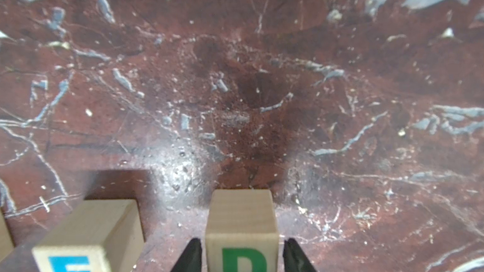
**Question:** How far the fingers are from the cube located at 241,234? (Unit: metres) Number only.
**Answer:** 0.016

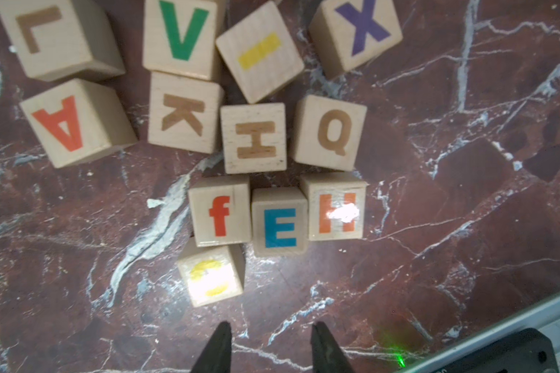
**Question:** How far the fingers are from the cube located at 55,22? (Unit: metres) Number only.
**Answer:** 0.148

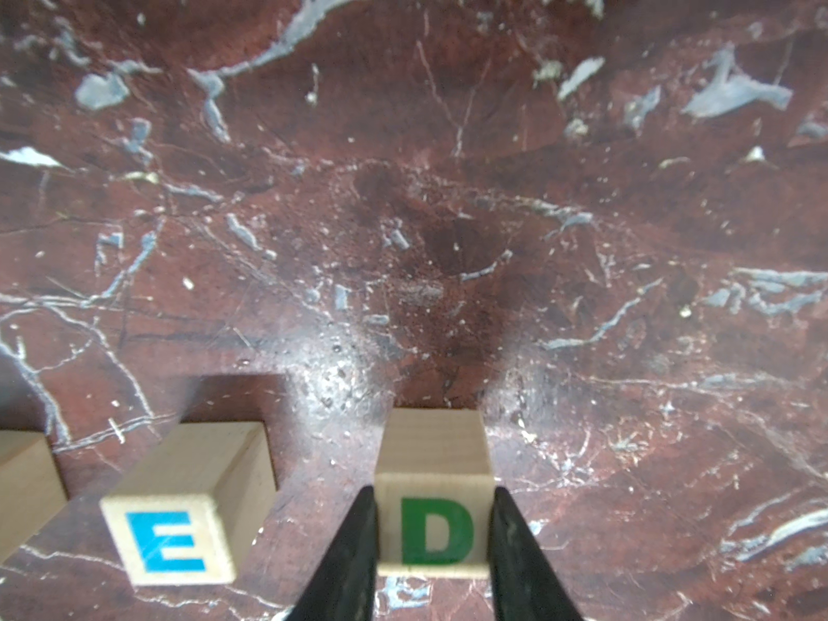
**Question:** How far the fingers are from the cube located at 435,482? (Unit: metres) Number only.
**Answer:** 0.015

